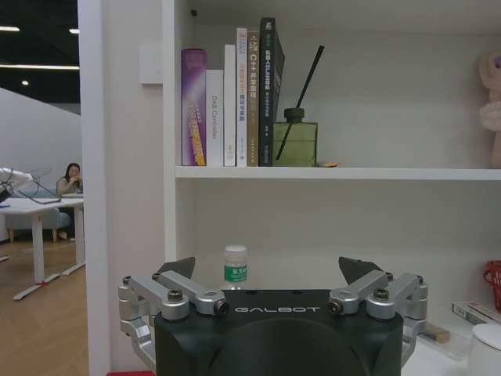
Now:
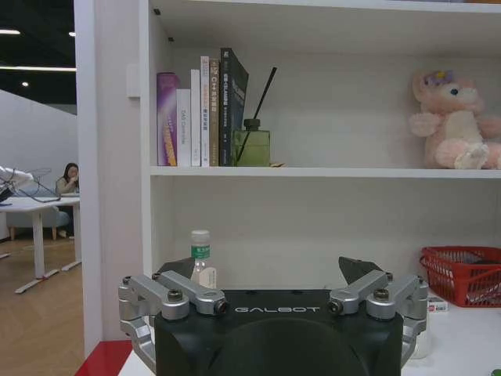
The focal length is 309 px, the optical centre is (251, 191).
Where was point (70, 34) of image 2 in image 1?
[71, 31]
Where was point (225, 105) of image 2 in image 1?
[267, 89]
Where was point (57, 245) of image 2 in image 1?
[58, 248]
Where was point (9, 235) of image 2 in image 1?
[7, 237]
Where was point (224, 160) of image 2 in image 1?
[265, 158]
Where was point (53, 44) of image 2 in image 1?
[54, 41]
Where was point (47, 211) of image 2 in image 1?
[47, 212]
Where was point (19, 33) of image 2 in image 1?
[18, 29]
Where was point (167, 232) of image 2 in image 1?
[189, 246]
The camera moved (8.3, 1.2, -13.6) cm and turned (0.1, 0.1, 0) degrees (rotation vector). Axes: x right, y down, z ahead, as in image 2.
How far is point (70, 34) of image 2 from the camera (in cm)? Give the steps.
Match in image 1: (71, 31)
Lens distortion: small
Corrected for the turn = (71, 31) rotated by (-0.1, -0.1, 0) degrees = (70, 32)
Disparity in y = 32 − 34 = -2 px, too small to triangulate
Estimated depth ≈ 535.3 cm
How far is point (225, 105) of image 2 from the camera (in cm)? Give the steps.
Match in image 1: (267, 89)
Lens distortion: small
Corrected for the turn = (267, 89) rotated by (-0.1, -0.1, 0) degrees = (266, 90)
Disparity in x = 266 − 225 = 41 px
Pixels from centre = 266 − 251 = 15 px
Depth = (focal length × move right − pixels from centre × move ahead) / disparity = (309 × 8.3 − 15 × (-13.6)) / 41 = (2564.7 − (-204)) / 41 = 2768.7 / 41 = 67.5 cm
